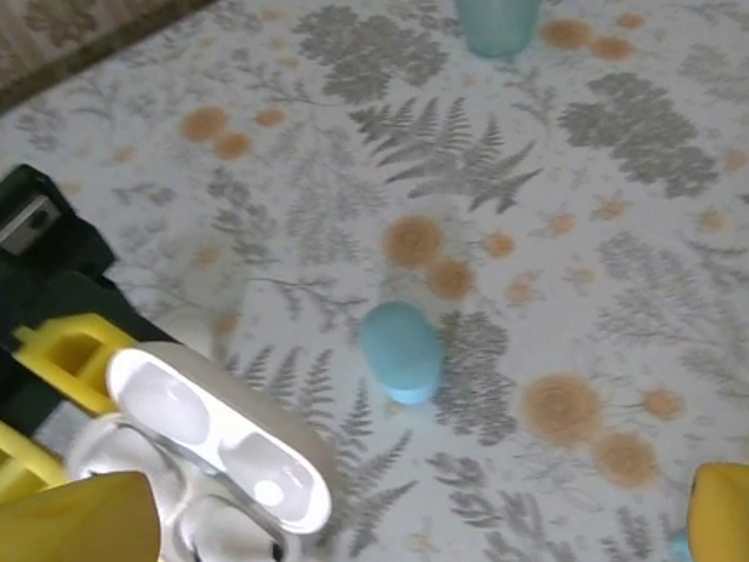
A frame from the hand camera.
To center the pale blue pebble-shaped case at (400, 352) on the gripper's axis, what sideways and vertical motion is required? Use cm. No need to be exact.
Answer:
It's 1 centimetre to the left and 14 centimetres down in the gripper's frame.
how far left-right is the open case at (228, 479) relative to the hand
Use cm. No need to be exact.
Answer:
That's 4 centimetres to the left.
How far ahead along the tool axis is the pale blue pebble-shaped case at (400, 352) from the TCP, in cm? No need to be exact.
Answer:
Around 24 centimetres to go.
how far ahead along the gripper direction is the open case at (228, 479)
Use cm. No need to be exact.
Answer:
4 centimetres.
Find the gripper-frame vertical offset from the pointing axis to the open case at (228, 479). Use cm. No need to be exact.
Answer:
In gripper coordinates, the vertical correction needed to align with the open case at (228, 479) is 4 centimetres down.
